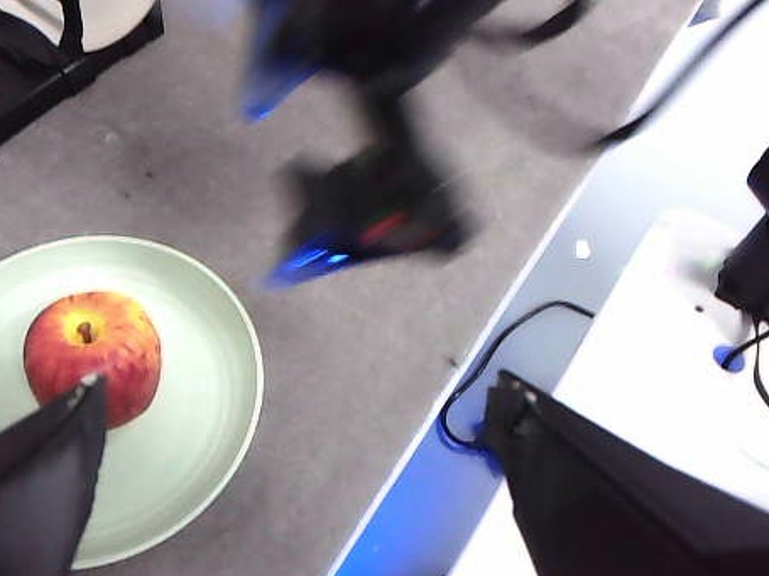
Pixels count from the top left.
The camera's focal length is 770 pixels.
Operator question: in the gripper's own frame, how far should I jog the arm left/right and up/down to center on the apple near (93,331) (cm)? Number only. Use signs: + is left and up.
[+11.1, -11.8]
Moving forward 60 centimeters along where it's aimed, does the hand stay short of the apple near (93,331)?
no
